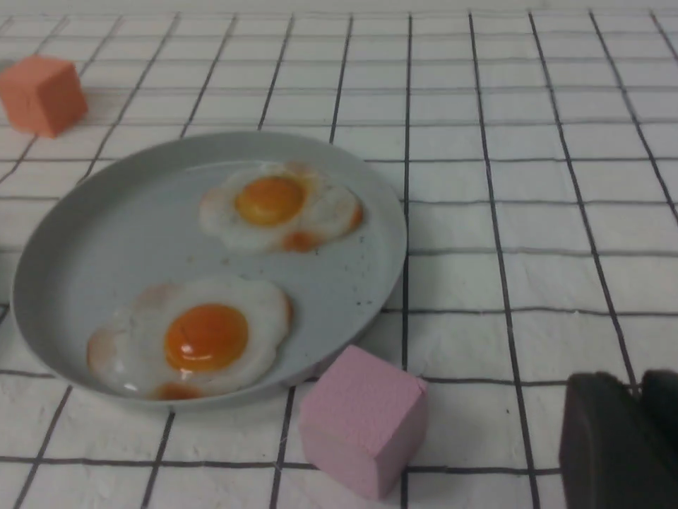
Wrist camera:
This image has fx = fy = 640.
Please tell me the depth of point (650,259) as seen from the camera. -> 31.0 centimeters
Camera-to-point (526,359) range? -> 27.2 centimeters
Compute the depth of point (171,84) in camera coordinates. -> 47.4 centimeters
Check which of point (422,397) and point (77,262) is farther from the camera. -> point (77,262)
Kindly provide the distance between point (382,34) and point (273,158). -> 18.4 centimeters
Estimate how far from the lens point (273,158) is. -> 38.5 centimeters
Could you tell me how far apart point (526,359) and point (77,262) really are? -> 22.8 centimeters
